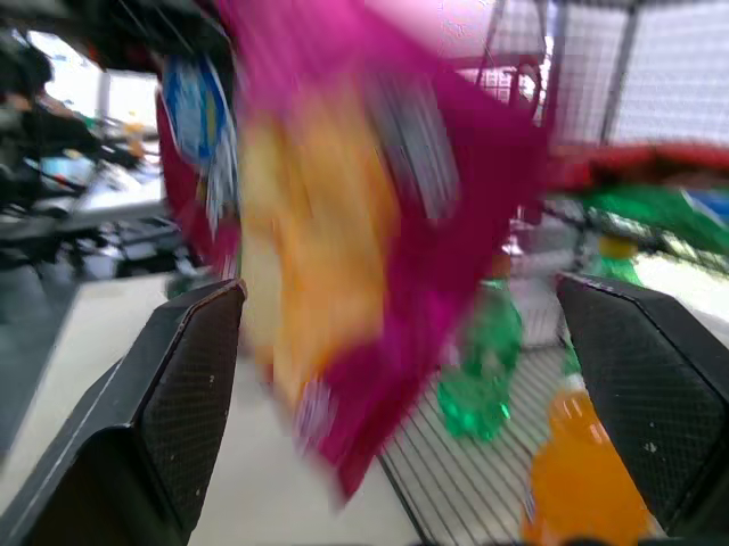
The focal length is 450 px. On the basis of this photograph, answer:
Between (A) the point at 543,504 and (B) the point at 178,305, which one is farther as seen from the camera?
(A) the point at 543,504

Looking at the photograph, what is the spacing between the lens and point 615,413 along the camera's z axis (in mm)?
80

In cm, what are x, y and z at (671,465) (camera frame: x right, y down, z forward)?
(4.7, 2.9, 6.6)

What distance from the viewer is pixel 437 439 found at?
1.251 feet

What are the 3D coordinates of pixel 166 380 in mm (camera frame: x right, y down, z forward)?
(-28, 16, 64)

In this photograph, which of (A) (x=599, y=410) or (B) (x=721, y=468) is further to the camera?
(A) (x=599, y=410)

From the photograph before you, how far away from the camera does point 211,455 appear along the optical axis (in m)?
0.076

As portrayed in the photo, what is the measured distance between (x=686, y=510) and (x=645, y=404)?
0.60 inches

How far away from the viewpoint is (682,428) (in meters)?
0.064

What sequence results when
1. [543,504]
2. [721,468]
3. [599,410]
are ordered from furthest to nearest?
[543,504]
[599,410]
[721,468]

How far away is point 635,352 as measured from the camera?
0.074 m

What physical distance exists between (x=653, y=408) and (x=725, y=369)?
0.043ft

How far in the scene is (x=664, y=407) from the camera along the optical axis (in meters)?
0.068

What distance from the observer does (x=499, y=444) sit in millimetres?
376

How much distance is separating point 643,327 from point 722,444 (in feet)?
0.065

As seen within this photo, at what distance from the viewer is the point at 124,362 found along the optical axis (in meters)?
0.065

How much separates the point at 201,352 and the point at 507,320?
302mm

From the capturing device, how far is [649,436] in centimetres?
7.1

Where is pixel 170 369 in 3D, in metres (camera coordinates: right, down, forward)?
(-0.028, 0.014, 0.065)

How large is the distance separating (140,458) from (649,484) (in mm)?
77

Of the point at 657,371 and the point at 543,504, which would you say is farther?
the point at 543,504

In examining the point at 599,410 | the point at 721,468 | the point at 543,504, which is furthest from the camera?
the point at 543,504

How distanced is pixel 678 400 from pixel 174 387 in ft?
0.243
